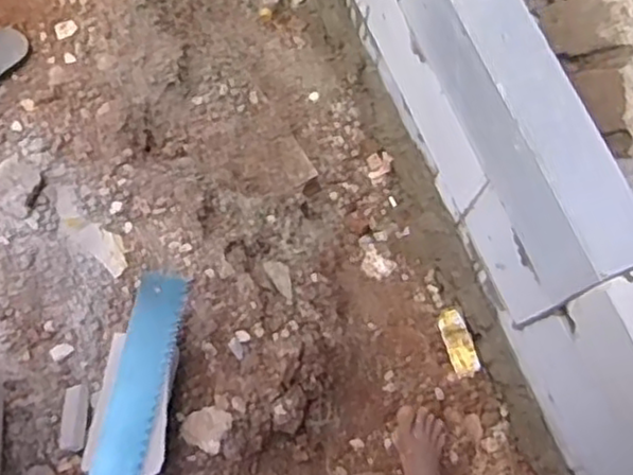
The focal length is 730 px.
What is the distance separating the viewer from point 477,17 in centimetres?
110.8

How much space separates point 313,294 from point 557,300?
18.82 inches

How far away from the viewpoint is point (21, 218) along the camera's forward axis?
4.178 ft

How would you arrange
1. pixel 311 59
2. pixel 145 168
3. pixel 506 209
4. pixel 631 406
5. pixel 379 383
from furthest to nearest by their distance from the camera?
pixel 311 59, pixel 379 383, pixel 145 168, pixel 506 209, pixel 631 406

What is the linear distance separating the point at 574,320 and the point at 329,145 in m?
0.725

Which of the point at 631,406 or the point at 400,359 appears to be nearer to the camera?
the point at 631,406

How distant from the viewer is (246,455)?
4.099 feet

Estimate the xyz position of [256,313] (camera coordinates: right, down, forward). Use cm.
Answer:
(-10.9, 13.7, 133.0)

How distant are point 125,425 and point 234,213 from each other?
49.7 centimetres

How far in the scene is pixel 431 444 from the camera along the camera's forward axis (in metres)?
1.453

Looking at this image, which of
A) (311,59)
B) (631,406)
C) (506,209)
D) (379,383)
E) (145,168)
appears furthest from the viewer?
(311,59)

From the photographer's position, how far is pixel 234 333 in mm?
1296

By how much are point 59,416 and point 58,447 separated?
5.2 centimetres

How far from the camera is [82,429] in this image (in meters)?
1.175

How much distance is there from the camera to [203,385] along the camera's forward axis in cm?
125.2

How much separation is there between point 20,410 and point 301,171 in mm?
731

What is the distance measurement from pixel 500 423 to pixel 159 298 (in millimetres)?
787

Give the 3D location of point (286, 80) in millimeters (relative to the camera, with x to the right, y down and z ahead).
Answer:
(-70, -374, 1728)

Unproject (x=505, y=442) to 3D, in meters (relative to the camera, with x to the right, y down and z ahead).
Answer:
(0.391, 0.424, 1.533)

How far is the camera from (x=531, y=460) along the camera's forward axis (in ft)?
4.948

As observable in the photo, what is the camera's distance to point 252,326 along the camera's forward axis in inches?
51.74

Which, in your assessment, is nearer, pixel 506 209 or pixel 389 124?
pixel 506 209

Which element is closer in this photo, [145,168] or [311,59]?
[145,168]
